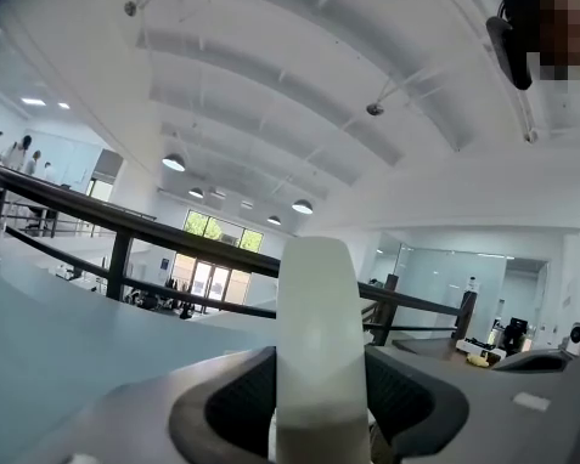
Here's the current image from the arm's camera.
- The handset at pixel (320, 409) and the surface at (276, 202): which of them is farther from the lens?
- The surface at (276, 202) is further.
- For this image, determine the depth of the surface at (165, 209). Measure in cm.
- 614.9 centimetres or so.
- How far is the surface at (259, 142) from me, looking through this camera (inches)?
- The surface at (259, 142) sits about 186.4 inches away.
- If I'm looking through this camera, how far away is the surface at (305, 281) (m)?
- The surface at (305, 281) sits about 0.100 metres away.
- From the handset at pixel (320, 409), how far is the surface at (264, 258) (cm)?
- I get 66.9 centimetres.
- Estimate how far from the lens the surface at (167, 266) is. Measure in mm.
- The camera is 6545 millimetres from the surface at (167, 266).
